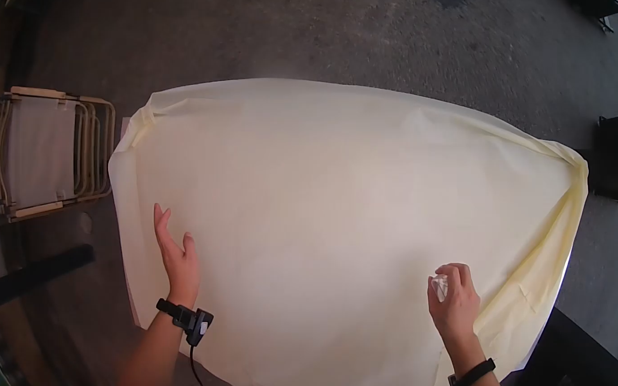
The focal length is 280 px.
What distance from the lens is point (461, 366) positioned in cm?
32.8

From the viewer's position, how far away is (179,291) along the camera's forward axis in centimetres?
38.8

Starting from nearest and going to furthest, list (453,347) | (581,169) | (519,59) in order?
(453,347), (581,169), (519,59)

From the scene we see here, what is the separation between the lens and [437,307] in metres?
0.393

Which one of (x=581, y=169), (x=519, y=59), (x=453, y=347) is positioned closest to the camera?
(x=453, y=347)

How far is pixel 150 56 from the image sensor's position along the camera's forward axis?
1127mm

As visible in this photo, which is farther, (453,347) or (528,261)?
(528,261)

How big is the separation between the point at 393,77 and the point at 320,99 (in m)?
0.711

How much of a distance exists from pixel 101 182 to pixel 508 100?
2.075 meters

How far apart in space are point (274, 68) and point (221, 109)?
0.685 meters

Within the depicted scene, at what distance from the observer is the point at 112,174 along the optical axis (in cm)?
57.5

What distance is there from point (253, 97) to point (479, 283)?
1.951 feet

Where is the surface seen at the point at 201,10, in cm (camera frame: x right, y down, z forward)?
(-55.4, -90.2, 107.8)

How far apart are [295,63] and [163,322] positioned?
1019 mm

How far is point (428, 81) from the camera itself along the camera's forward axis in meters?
0.983

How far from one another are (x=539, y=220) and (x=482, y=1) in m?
1.137

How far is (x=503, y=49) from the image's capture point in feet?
3.006

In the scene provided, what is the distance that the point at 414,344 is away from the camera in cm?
47.0

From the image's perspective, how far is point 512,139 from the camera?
0.434 meters

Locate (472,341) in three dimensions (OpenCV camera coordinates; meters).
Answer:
(0.261, 0.244, 0.342)

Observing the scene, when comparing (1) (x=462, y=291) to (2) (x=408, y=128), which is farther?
(2) (x=408, y=128)

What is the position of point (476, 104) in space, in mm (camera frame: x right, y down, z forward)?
(698, -373, 960)

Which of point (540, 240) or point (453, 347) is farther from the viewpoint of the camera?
point (540, 240)
